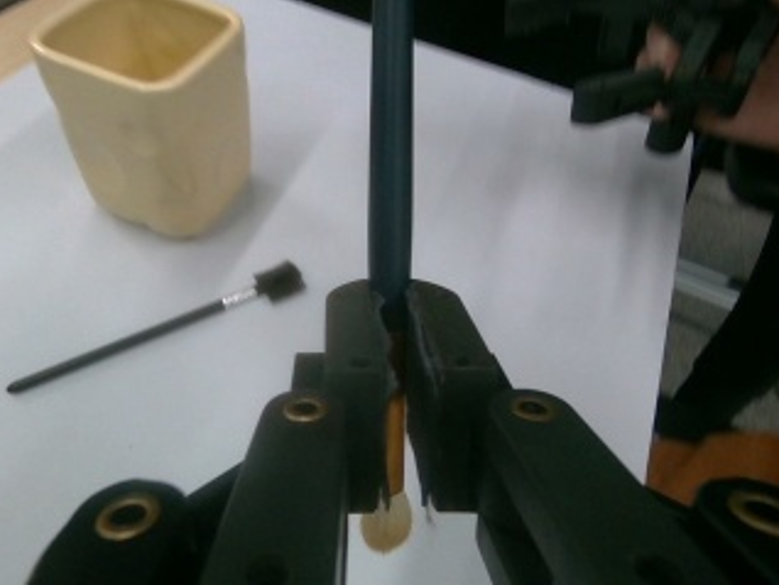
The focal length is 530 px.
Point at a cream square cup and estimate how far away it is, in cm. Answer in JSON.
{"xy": [138, 55], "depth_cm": 30.9}
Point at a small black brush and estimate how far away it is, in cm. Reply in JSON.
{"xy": [278, 282], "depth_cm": 31.0}
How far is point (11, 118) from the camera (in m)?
0.37
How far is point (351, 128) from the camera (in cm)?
40.1
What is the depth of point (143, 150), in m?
0.26
